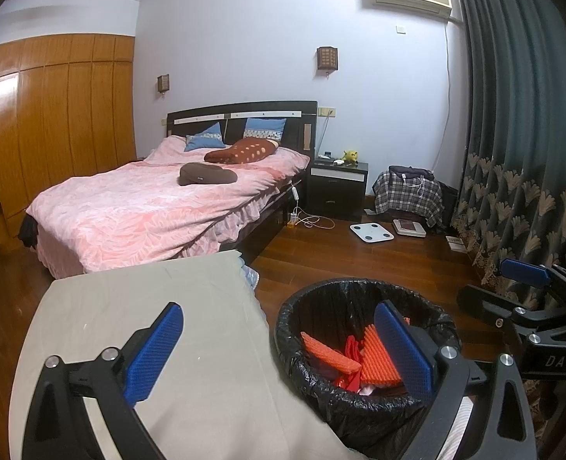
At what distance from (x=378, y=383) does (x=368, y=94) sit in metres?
2.19

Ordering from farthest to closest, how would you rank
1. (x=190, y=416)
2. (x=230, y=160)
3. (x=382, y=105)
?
1. (x=382, y=105)
2. (x=230, y=160)
3. (x=190, y=416)

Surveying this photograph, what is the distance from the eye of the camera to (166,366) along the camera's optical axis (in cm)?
30.0

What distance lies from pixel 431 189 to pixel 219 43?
2660mm

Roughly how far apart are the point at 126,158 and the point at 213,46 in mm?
2058

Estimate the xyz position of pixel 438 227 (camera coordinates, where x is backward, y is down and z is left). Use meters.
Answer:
(-1.799, -0.032, -1.382)

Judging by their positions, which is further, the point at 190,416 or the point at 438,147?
the point at 438,147

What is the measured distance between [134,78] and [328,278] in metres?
3.75

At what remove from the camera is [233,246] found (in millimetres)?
1140

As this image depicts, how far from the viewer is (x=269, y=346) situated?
1.167 ft

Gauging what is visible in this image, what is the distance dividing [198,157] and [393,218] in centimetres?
179.4

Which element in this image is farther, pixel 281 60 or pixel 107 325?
pixel 281 60

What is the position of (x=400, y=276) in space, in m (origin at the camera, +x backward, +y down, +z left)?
(-1.300, 0.278, -0.709)

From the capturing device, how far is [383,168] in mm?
2033

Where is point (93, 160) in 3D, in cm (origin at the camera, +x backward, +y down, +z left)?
(-235.2, -95.7, 254.1)

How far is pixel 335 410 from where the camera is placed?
0.23 m

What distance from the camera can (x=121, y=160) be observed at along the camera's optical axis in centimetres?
280.8

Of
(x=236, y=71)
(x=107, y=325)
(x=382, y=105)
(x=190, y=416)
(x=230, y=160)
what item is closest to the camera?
(x=190, y=416)

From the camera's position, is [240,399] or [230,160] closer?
[240,399]

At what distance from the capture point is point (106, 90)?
2173 millimetres

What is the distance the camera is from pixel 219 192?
1105mm

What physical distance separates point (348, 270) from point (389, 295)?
2.959ft

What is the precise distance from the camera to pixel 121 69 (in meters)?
2.25
